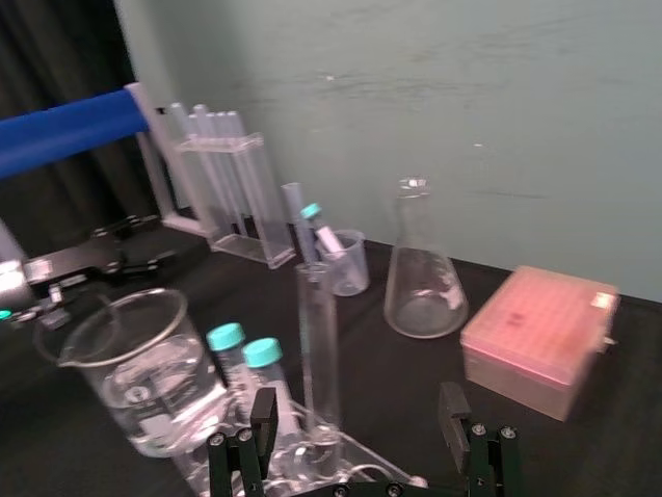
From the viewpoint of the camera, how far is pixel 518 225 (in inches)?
27.11

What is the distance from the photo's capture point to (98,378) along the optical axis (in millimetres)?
298

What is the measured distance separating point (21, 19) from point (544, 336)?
3.728 ft

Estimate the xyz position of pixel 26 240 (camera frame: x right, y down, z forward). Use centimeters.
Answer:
(-73.9, -1.9, 99.1)

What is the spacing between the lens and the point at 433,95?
66.4 centimetres

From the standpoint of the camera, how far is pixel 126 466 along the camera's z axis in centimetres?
33.4

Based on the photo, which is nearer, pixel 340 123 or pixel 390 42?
pixel 390 42

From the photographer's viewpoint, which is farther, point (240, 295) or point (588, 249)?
point (588, 249)

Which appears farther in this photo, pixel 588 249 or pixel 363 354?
pixel 588 249

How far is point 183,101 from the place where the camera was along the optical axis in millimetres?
1046

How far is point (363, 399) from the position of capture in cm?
35.0

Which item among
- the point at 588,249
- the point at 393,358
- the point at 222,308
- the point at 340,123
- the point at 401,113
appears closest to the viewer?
the point at 393,358

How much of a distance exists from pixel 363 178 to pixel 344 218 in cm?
12.0

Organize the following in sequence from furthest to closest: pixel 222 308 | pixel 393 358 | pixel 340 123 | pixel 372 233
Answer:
pixel 372 233, pixel 340 123, pixel 222 308, pixel 393 358

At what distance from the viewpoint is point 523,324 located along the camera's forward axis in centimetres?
31.4

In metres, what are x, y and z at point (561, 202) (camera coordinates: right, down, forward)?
(0.358, -0.072, 0.629)

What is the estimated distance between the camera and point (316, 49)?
0.749 metres

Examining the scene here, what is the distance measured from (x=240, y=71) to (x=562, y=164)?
2.160ft

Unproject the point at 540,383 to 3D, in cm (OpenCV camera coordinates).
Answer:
(15.1, 9.7, 28.9)

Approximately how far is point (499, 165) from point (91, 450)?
64.9 cm

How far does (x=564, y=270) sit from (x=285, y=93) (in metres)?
0.623

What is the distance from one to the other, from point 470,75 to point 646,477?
1.791 feet

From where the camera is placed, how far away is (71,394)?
1.387 feet
